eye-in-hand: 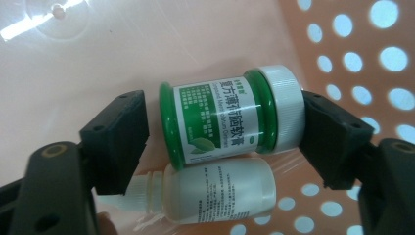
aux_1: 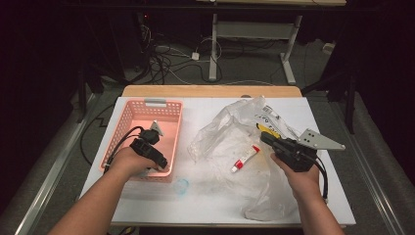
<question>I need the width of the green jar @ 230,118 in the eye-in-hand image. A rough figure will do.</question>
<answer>0.03 meters.</answer>
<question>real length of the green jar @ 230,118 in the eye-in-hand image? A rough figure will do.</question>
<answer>0.05 meters.</answer>
